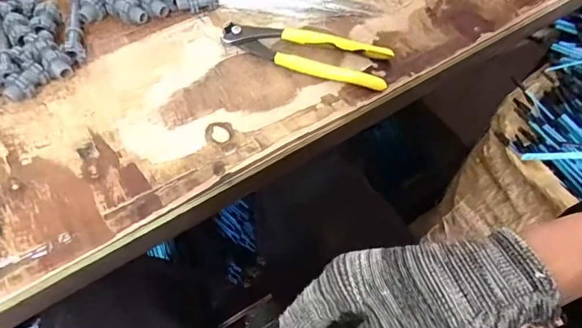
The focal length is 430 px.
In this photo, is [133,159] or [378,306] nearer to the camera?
[378,306]

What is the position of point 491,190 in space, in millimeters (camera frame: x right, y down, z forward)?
(253, 34, 543)

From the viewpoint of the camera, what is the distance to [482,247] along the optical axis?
20.2cm

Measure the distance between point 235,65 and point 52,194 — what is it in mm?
196

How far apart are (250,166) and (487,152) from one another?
12.85 inches

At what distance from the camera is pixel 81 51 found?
406mm

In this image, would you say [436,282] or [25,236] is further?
[25,236]

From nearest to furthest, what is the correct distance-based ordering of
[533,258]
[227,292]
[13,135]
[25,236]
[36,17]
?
[533,258] < [25,236] < [13,135] < [36,17] < [227,292]

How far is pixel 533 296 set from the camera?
0.602 feet

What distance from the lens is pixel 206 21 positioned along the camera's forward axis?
44.3 centimetres

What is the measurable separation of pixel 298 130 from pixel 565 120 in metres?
0.30

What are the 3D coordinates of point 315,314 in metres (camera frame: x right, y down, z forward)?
(0.012, 0.077, 0.221)

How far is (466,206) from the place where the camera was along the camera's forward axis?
22.85 inches

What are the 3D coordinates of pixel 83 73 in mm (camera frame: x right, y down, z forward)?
(-197, -86, 407)

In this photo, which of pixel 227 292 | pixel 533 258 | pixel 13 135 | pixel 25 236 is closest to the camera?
pixel 533 258

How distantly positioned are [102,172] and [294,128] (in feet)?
0.54

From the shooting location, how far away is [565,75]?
1.615 feet

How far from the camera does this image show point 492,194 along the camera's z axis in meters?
0.54

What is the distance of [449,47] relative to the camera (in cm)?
43.7

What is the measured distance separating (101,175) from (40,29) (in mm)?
169

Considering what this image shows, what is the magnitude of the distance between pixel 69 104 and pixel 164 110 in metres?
0.09

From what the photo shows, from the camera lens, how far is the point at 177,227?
0.37 m

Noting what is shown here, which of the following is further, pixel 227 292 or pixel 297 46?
pixel 227 292
